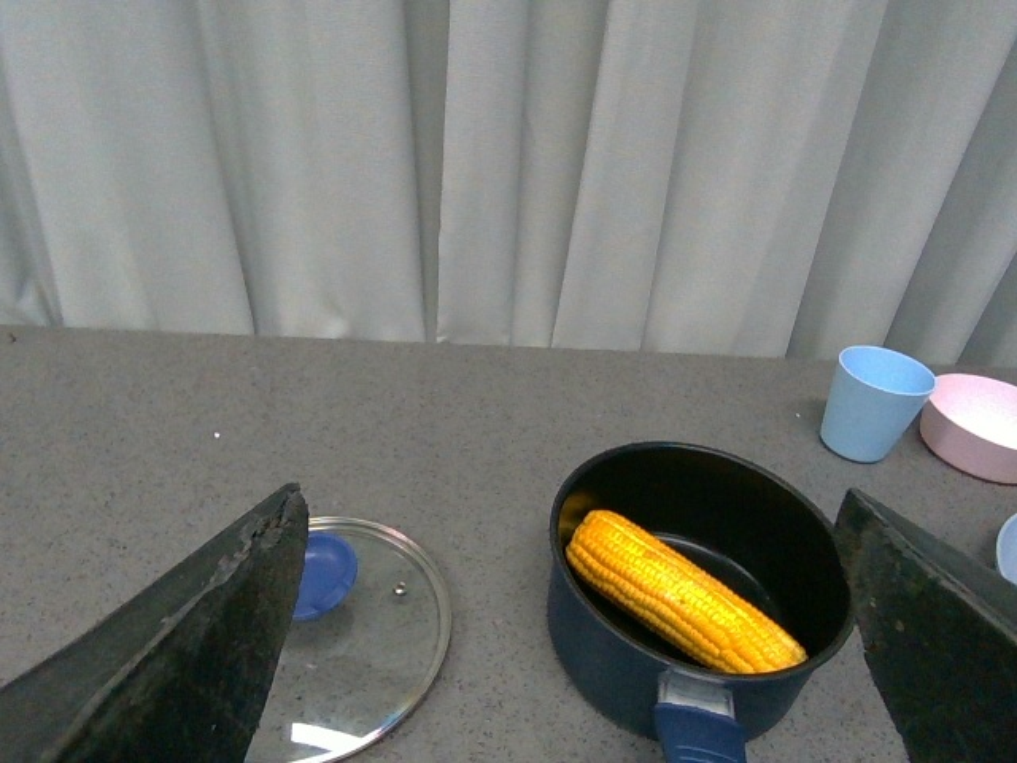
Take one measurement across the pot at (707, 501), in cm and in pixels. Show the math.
True size: about 16.3 cm
Edges: (561, 487), (802, 686)
Apparent size = sqrt((802 - 561)^2 + (686 - 487)^2) = 313 px
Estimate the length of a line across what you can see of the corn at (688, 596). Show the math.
True size: about 4.4 cm
Edges: (662, 635), (706, 572)
Apparent size = sqrt((706 - 662)^2 + (635 - 572)^2) = 77 px
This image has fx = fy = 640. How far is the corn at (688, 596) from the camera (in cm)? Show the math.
Distance = focal length * true size / apparent size = 640 * 4.4 / 77 = 36.6 cm
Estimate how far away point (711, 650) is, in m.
0.34
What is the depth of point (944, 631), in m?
0.08
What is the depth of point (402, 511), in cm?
48.1
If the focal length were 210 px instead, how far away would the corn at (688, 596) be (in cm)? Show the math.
Distance = focal length * true size / apparent size = 210 * 4.4 / 77 = 12.0 cm
